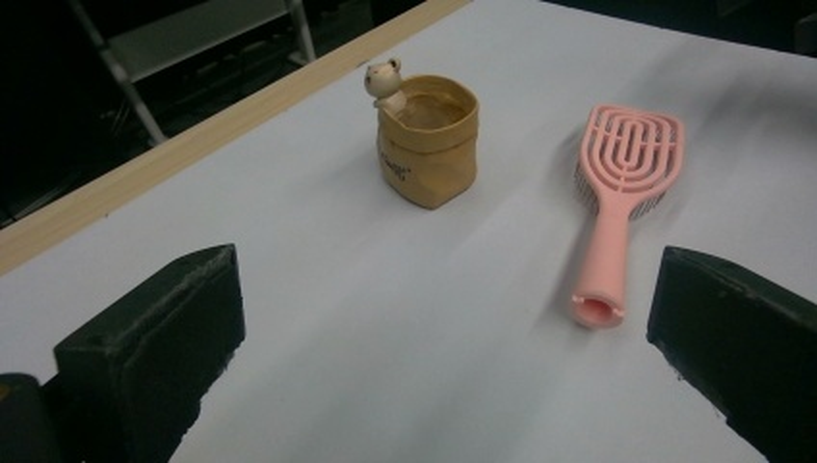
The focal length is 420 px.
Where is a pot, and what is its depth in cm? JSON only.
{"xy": [430, 139], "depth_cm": 28.8}
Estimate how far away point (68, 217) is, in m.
0.403
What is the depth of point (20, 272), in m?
0.330
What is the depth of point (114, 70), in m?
1.380
